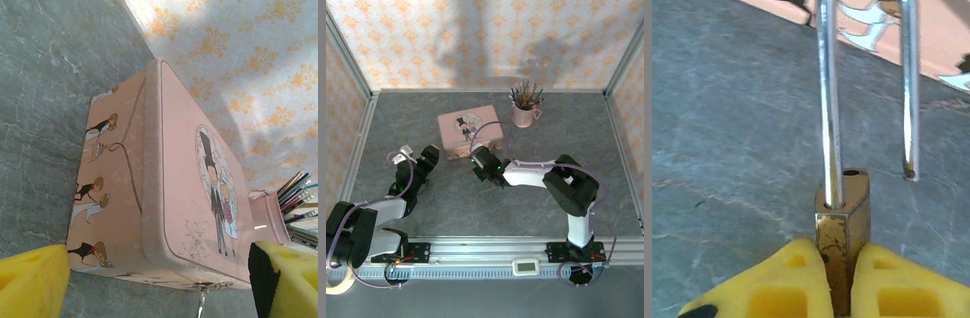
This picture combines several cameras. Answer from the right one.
State the gripper-frame displacement from the fingertips to the padlock at x=842, y=217. (in centimetres) Return JSON. Use signs: + is right and up and forward. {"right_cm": -0.1, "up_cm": 1.9, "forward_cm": -0.5}
